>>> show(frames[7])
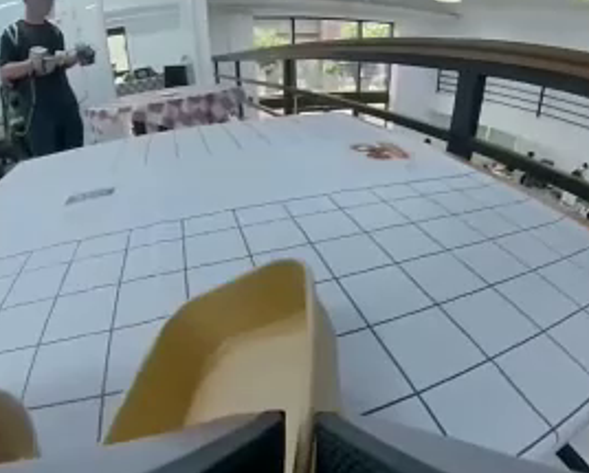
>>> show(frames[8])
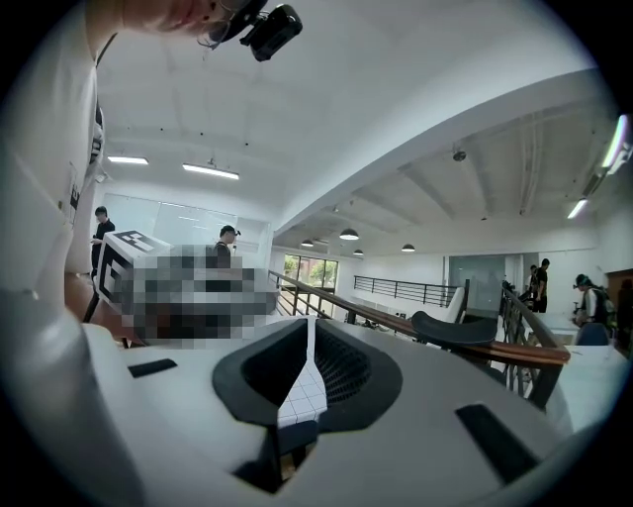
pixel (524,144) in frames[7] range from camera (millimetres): 5555
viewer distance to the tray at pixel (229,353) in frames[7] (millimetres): 213
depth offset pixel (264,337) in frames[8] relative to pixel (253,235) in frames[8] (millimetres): -4309
